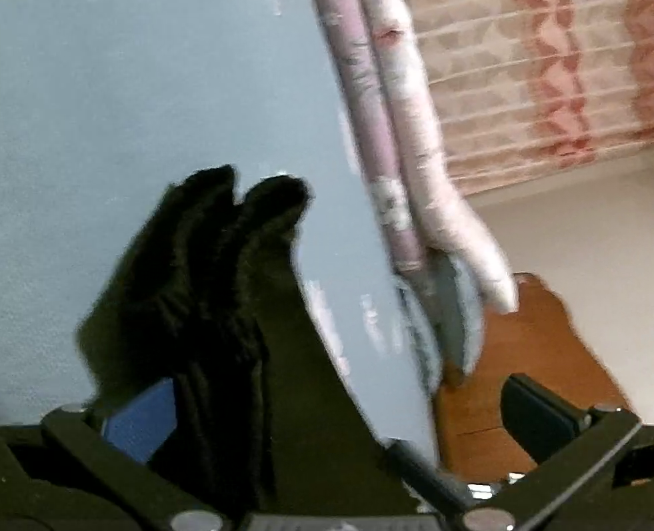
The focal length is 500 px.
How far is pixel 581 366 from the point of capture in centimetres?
153.1

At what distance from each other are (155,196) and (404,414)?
693 mm

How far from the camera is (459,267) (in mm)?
1288

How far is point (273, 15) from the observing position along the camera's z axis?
464mm

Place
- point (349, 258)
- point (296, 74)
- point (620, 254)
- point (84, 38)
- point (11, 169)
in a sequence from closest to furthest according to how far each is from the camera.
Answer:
point (11, 169)
point (84, 38)
point (296, 74)
point (349, 258)
point (620, 254)

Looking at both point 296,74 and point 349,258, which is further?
point 349,258

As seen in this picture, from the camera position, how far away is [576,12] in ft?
7.089

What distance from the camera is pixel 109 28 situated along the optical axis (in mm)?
151

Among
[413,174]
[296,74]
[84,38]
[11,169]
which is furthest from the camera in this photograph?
[413,174]

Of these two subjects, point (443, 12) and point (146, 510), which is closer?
point (146, 510)

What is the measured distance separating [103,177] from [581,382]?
1664mm

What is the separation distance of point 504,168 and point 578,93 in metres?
0.620

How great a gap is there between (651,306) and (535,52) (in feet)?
4.700

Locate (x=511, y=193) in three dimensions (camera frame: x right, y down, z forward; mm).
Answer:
(1073, -419, 2745)

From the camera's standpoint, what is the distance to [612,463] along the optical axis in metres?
0.074

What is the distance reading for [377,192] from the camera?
1.203m

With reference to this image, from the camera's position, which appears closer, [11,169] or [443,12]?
[11,169]

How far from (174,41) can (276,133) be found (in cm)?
16.4

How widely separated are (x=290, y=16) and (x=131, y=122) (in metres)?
0.477

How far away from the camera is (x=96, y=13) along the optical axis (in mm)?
142

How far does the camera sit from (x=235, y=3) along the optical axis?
32.7 cm

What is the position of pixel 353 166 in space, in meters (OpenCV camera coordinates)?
(0.049, -0.185, 0.923)

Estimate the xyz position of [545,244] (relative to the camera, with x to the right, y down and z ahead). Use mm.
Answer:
(1107, -108, 2359)
